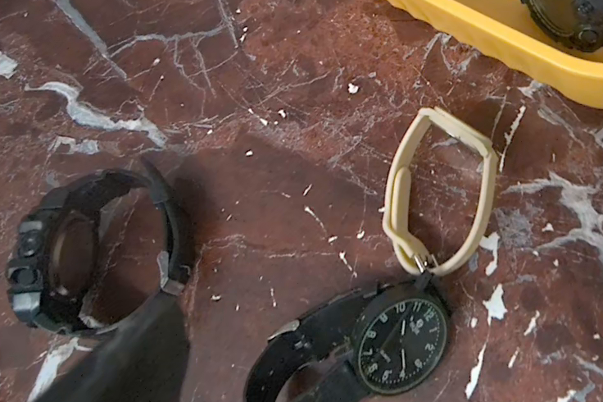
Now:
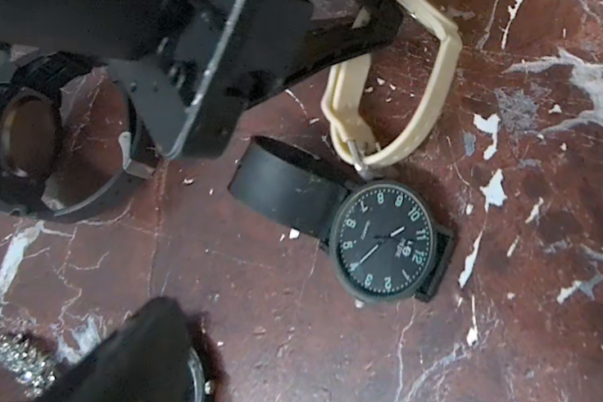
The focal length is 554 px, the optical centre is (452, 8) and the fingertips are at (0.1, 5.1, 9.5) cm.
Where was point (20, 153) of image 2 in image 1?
[65, 272]
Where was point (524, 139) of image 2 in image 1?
[521, 255]
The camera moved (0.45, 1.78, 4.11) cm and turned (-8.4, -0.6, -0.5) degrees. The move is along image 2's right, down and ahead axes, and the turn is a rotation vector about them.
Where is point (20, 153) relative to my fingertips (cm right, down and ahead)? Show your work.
In image 1: (65, 272)
Lens distortion: small
With the camera's turn undone = (65, 272) rotated by (8.4, 0.6, 0.5) degrees = (93, 174)
Shift in x = 93 - 20 = 73 px
Pixels from centre = 93 - 452 = -359 px
Depth = (focal length × move right - pixels from centre × move ahead) / shift = (554 × 0.45 - (-359) × 4.11) / 73 = (249.3 - (-1475.49)) / 73 = 1724.79 / 73 = 23.6 cm
Right of the camera ≈ -18.4 cm
Down from the camera ≈ 5.8 cm
Offset = (right, down, depth) - fingertips = (-18.4, 5.8, 23.6) - (0.1, 5.1, 9.5) = (-18.5, 0.7, 14.1) cm
Would the fingertips close on that exact spot? no
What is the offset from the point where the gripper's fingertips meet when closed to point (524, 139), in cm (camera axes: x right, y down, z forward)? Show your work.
In image 1: (521, 255)
Lens distortion: small, but non-square pixels can throw off triangulation
Depth by eye ≈ 21.9 cm
Right of the camera ≈ 2.9 cm
Down from the camera ≈ 4.8 cm
Offset = (right, down, depth) - fingertips = (2.9, 4.8, 21.9) - (0.1, 5.1, 9.5) = (2.8, -0.3, 12.4) cm
Would the fingertips close on that exact spot? no
